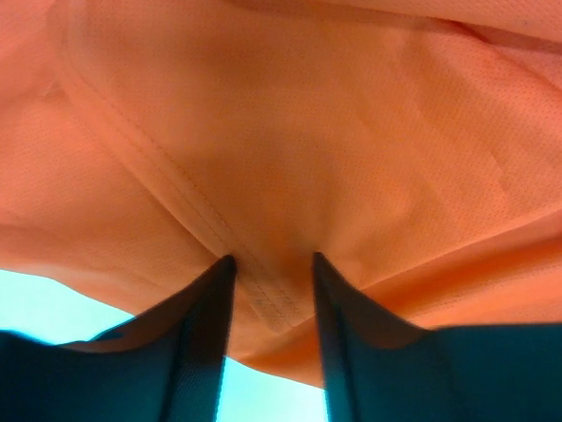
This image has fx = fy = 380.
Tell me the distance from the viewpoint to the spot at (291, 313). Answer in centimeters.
Approximately 16 cm.
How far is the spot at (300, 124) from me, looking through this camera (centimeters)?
Roughly 13 cm.
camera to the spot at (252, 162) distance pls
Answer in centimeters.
Estimated at 14 cm.
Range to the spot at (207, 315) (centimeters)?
10 cm or so.
